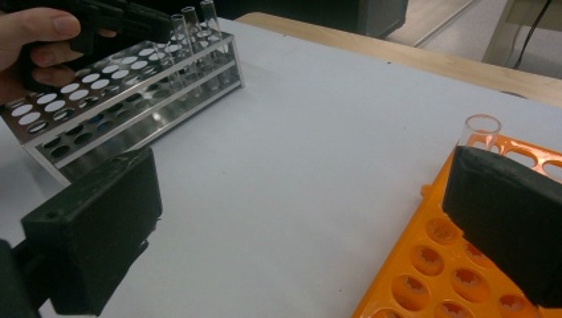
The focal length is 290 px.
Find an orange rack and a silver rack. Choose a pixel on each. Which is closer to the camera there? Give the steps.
Orange rack: at (439, 281), depth ≈ 15.3 cm
Silver rack: at (143, 102), depth ≈ 32.2 cm
Comparison: 15.3 < 32.2
Answer: orange rack
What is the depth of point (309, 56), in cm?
44.7
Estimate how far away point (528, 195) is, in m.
0.061
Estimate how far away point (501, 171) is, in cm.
6.7
